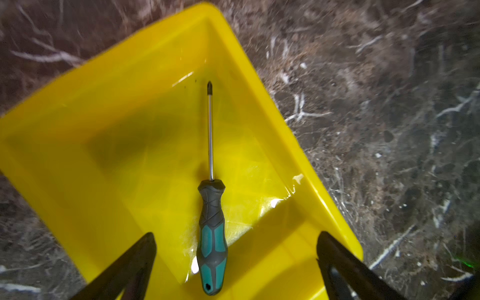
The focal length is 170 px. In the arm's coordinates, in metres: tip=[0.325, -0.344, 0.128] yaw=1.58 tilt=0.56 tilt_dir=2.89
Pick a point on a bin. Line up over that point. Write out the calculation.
Bin: pixel (78, 109)
Spot straight below the gripper: (223, 199)
Gap right in the image ≈ -0.113 m
Gap up in the image ≈ 0.079 m
Image right, in the arm's axes = (cos(yaw), sin(yaw)) = (cos(1.58), sin(1.58)) = (-0.009, 1.000)
Image up, in the arm's axes = (-sin(yaw), cos(yaw)) = (-1.000, -0.009)
Move = gap right × image right + gap up × image up = -0.113 × (-0.009, 1.000) + 0.079 × (-1.000, -0.009) = (-0.078, -0.114) m
Target = tip + move = (0.325, -0.344) + (-0.078, -0.114) = (0.247, -0.458) m
Distance to move = √((-0.078)² + (-0.114)²) = 0.138 m
Already lined up (within 0.02 m)? 0.138 ≥ 0.02, so no
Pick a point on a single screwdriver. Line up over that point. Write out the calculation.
Single screwdriver: pixel (211, 233)
Spot straight below the gripper: (223, 199)
Gap right in the image ≈ -0.014 m
Gap up in the image ≈ -0.023 m
Image right, in the arm's axes = (cos(yaw), sin(yaw)) = (cos(1.58), sin(1.58)) = (-0.009, 1.000)
Image up, in the arm's axes = (-sin(yaw), cos(yaw)) = (-1.000, -0.009)
Move = gap right × image right + gap up × image up = -0.014 × (-0.009, 1.000) + (-0.023) × (-1.000, -0.009) = (0.023, -0.014) m
Target = tip + move = (0.325, -0.344) + (0.023, -0.014) = (0.348, -0.358) m
Distance to move = √(0.023² + (-0.014)²) = 0.027 m
Already lined up (within 0.02 m)? 0.027 ≥ 0.02, so no
